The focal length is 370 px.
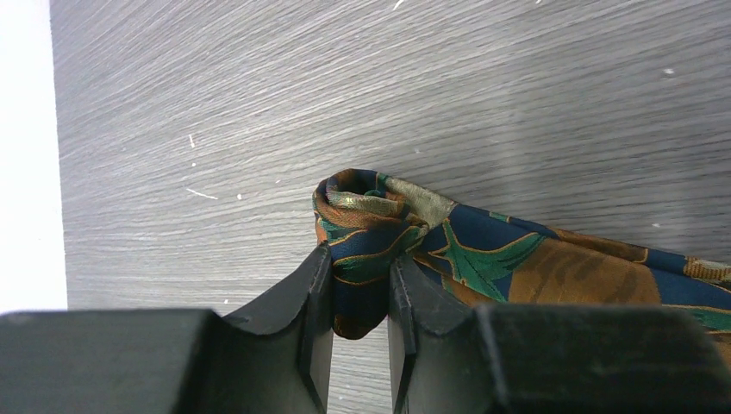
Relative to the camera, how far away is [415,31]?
177 mm

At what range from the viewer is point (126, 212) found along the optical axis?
0.325 meters

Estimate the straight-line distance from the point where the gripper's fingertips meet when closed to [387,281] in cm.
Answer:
3.1

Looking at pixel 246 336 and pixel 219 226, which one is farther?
pixel 219 226

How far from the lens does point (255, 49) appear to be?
9.26 inches

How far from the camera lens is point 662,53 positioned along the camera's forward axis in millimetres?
128

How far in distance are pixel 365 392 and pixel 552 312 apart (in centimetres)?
18.4

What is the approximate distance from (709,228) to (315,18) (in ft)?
0.663

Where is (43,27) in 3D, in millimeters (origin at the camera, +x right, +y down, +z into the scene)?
(-366, -207, 420)

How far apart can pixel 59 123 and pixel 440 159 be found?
17.31 inches

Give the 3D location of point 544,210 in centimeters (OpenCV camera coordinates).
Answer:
(7.2, 0.0, 14.8)

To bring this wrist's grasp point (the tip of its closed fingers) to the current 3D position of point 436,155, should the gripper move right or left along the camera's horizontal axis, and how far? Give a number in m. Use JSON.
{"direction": "right", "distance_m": 0.035}

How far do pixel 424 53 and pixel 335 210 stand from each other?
10.0 cm

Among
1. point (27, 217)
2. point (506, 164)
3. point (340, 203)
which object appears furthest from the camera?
point (27, 217)

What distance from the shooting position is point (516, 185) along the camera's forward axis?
0.504ft

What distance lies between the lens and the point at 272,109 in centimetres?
22.8

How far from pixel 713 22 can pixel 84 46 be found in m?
0.474

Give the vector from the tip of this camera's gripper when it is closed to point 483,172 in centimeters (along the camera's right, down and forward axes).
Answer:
(5.3, -3.4, 1.2)

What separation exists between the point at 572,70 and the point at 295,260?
0.546 ft

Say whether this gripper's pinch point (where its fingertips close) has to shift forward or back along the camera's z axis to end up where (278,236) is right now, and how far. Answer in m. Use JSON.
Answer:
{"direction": "forward", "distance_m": 0.077}

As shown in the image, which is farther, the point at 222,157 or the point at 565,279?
the point at 222,157

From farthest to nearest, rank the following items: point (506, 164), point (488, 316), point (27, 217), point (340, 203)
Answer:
1. point (27, 217)
2. point (506, 164)
3. point (340, 203)
4. point (488, 316)

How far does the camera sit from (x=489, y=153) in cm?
15.9

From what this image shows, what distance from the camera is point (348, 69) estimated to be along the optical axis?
19.8cm

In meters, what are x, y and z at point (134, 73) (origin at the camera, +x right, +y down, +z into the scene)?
(-0.197, -0.116, 0.315)

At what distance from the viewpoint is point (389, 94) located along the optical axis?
185 mm
